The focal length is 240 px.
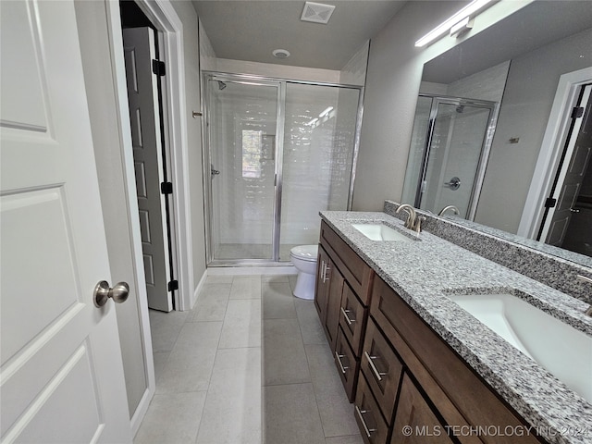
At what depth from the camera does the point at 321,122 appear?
329cm

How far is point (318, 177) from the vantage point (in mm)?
3432

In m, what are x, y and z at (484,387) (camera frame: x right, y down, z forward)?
(0.40, 0.35, 0.52)

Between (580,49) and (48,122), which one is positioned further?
(580,49)

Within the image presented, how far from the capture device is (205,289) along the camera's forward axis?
238 centimetres

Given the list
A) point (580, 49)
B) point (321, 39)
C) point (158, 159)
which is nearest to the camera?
point (580, 49)

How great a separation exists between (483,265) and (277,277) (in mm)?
2023

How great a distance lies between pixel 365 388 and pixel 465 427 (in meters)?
0.58

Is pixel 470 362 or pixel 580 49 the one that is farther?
pixel 580 49

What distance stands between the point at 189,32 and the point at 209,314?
2.23 m

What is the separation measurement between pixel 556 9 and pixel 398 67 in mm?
1071

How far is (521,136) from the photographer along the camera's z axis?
1.04 meters

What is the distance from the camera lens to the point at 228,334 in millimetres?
1782

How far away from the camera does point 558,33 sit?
90 centimetres

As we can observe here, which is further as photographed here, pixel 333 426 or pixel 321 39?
pixel 321 39

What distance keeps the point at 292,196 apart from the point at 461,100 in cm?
234

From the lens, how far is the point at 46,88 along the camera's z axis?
482 mm

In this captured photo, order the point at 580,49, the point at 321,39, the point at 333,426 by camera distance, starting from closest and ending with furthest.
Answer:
the point at 580,49 < the point at 333,426 < the point at 321,39

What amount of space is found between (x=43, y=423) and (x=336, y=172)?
3.27 metres

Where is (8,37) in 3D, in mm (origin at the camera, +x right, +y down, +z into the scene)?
(-478, -307, 400)

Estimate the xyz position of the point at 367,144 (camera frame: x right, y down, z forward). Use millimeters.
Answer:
(689, -742, 2307)

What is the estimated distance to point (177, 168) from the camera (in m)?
1.75

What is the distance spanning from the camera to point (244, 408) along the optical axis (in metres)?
1.25
